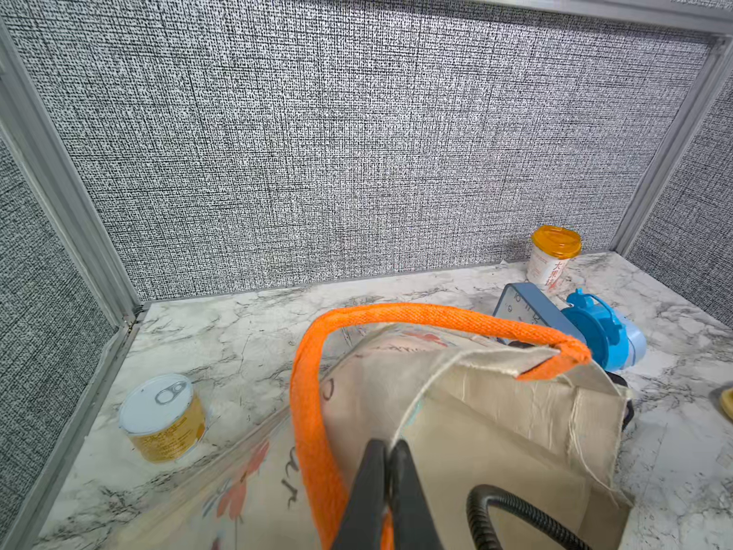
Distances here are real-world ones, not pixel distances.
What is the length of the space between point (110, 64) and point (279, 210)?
0.279 metres

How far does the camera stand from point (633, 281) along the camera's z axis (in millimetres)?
670

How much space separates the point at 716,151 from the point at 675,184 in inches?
3.43

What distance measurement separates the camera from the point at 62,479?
36.2 cm

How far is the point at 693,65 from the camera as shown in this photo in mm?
614

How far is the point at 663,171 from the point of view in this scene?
0.701 metres

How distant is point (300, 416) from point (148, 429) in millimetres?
329

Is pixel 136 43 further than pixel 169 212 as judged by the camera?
No

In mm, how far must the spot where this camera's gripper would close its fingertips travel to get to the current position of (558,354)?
136

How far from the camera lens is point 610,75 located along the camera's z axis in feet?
1.928

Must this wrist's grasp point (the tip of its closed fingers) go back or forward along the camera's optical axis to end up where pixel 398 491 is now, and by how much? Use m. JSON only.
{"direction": "back", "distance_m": 0.023}

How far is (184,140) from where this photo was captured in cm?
49.5

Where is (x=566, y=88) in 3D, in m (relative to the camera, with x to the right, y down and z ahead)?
(0.389, -0.339, 0.584)

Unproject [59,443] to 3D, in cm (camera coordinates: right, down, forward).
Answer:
(-41.2, 21.2, 43.0)

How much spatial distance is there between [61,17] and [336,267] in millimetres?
497

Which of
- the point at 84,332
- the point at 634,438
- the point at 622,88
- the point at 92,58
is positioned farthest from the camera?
the point at 622,88

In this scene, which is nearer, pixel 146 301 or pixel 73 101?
pixel 73 101

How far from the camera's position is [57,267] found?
1.562 feet

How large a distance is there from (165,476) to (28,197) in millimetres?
397

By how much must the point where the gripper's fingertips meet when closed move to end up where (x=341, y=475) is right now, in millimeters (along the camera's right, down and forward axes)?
(-13, 8, 4)

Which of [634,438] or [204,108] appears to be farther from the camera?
[204,108]

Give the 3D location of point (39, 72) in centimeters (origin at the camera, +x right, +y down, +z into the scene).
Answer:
(-41.8, -24.3, 42.2)

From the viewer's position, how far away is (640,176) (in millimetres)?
739

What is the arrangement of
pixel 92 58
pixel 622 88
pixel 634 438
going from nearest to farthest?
pixel 634 438
pixel 92 58
pixel 622 88

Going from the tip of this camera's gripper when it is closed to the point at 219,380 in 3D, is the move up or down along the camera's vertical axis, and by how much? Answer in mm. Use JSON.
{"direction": "down", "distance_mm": 92}

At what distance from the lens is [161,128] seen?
0.480m

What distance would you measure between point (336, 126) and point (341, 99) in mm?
39
